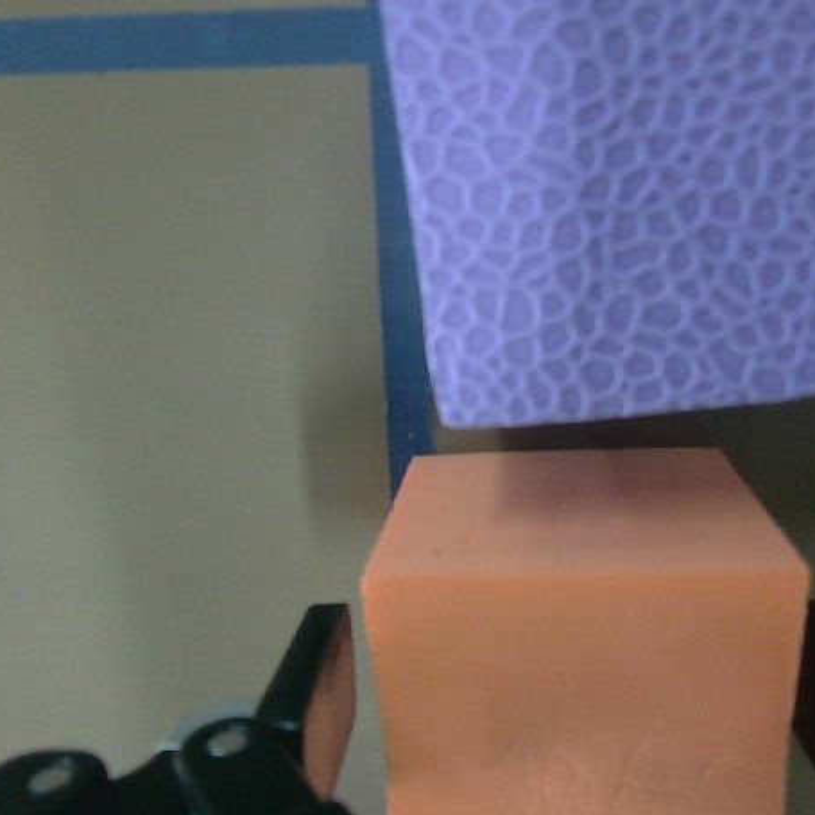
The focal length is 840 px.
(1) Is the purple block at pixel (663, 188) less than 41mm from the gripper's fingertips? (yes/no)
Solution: no
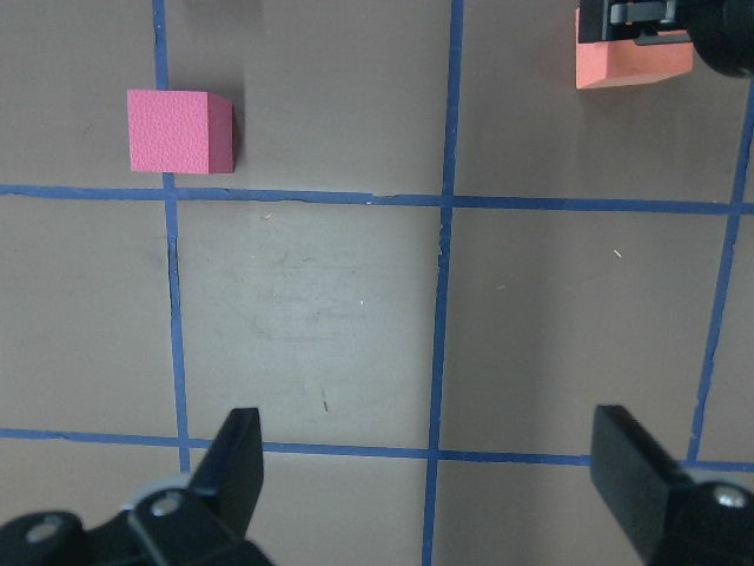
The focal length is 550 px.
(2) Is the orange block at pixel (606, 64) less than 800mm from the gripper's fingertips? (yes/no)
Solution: yes
